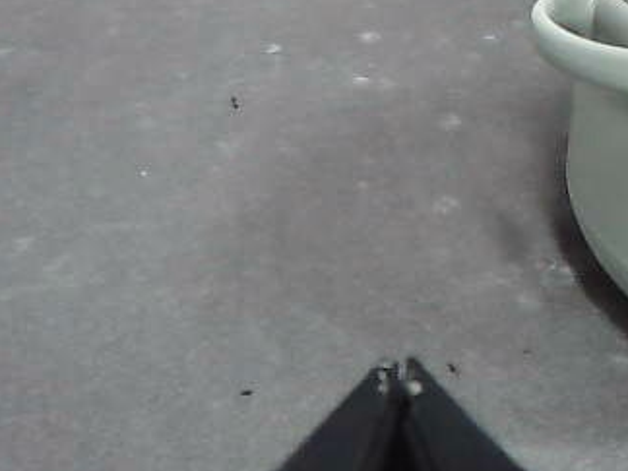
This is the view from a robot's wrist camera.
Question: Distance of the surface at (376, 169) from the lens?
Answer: around 43.0 centimeters

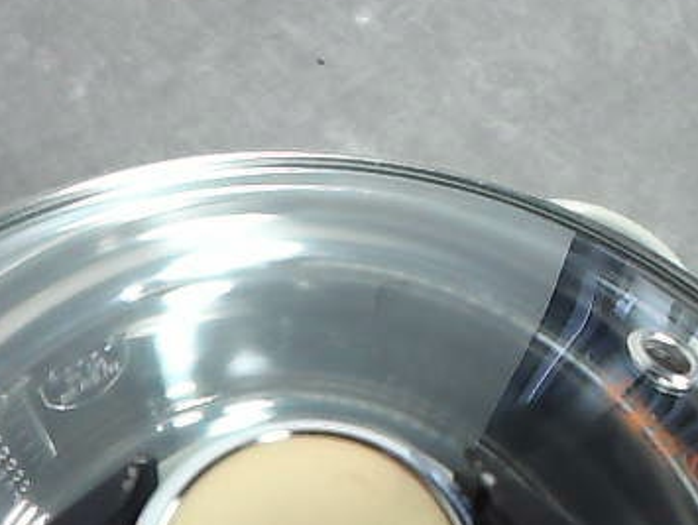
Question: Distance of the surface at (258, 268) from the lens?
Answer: around 18.0 centimeters

